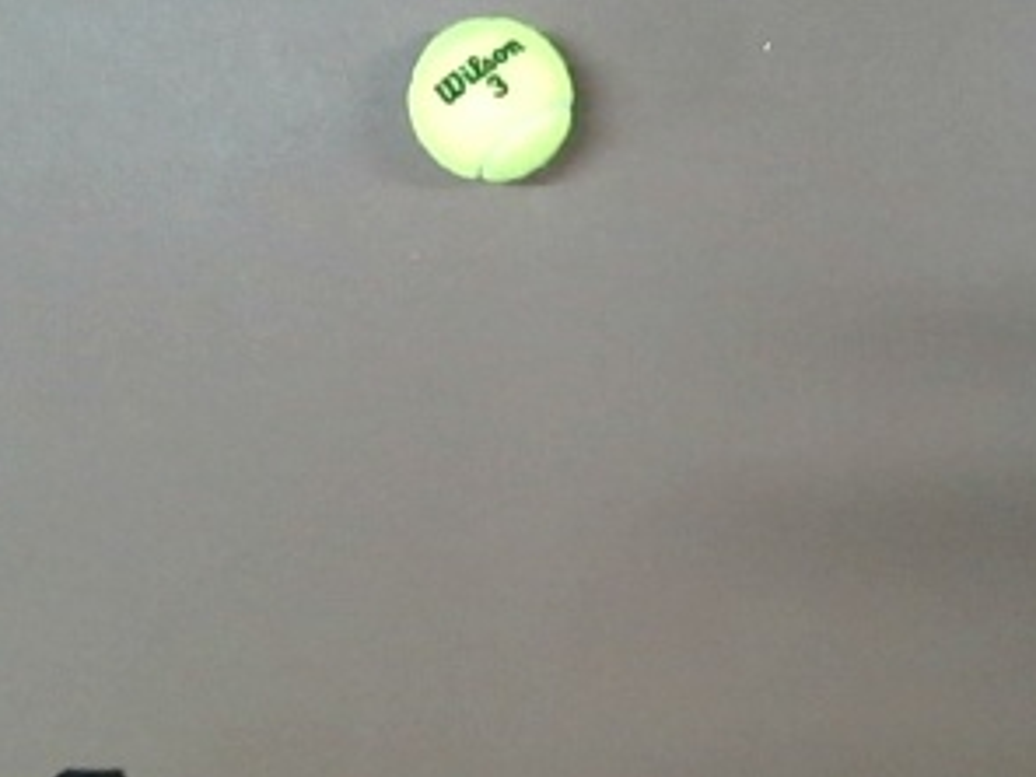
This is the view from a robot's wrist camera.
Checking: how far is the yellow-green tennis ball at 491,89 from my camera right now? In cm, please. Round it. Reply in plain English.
The depth at the yellow-green tennis ball at 491,89 is 55 centimeters.
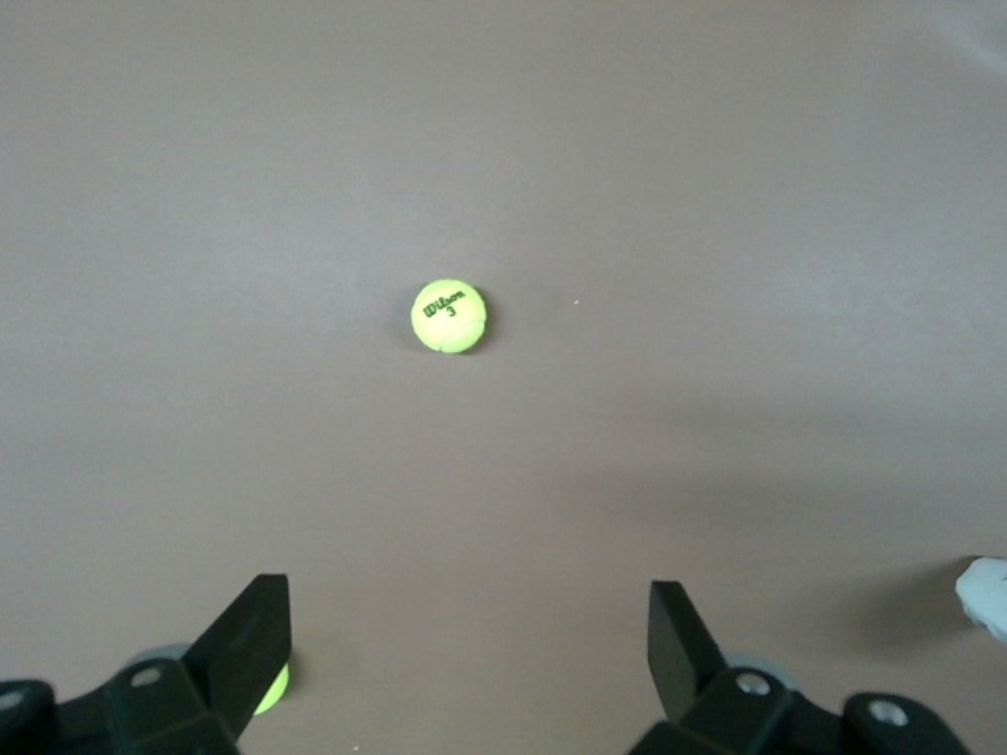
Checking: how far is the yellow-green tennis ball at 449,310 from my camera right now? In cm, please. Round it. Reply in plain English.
The depth at the yellow-green tennis ball at 449,310 is 55 centimeters.
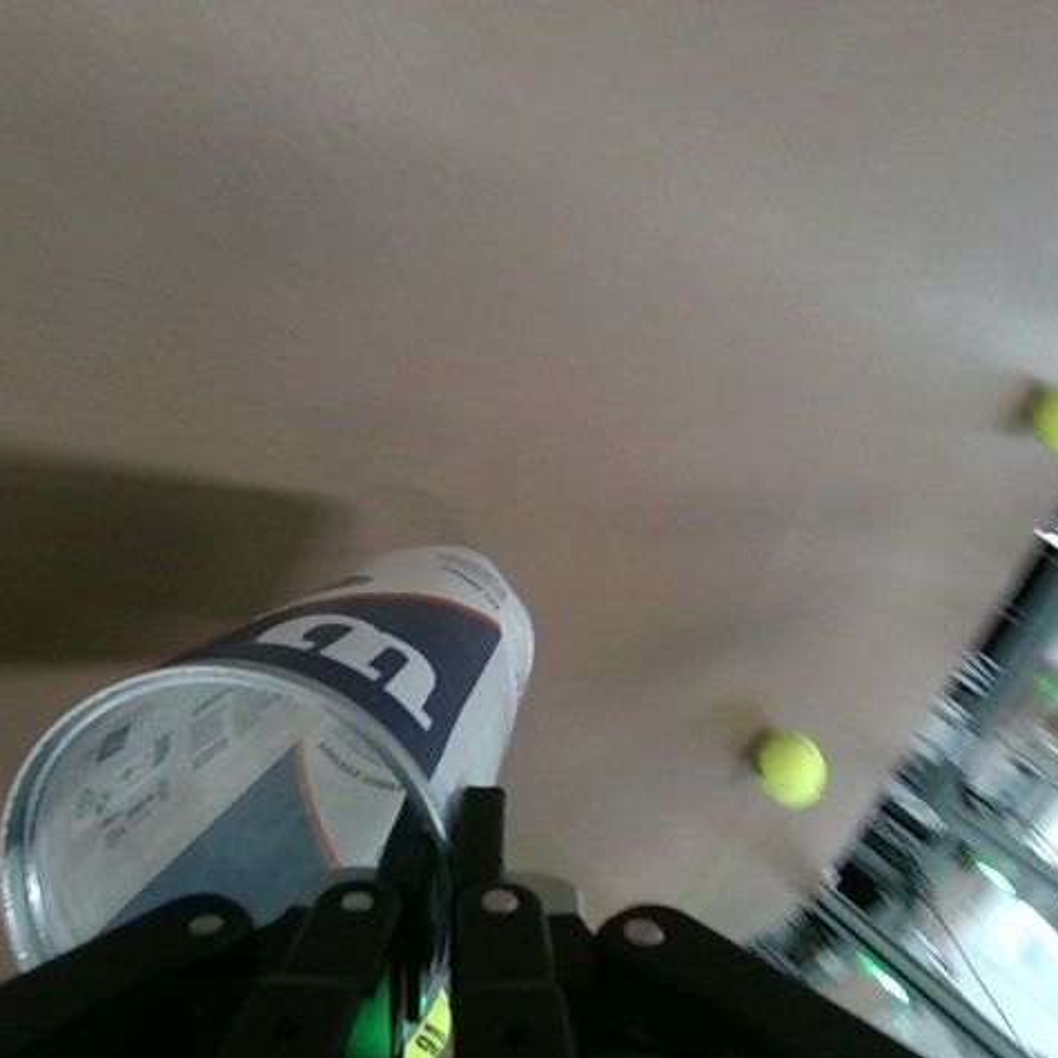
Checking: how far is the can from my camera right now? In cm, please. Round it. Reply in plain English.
The depth at the can is 21 centimeters.
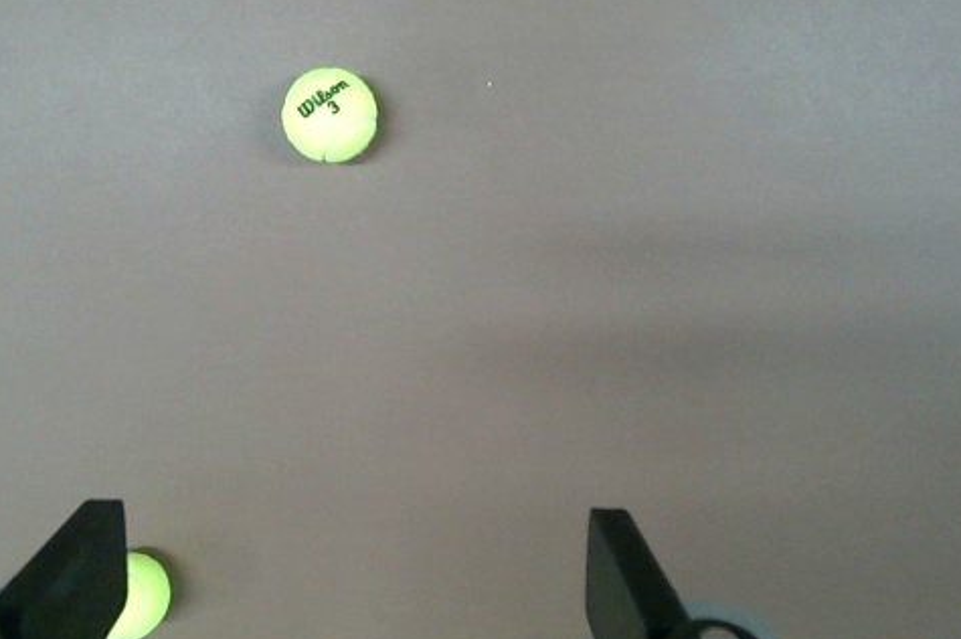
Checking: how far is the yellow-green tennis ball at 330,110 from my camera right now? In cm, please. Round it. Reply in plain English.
The depth at the yellow-green tennis ball at 330,110 is 55 centimeters.
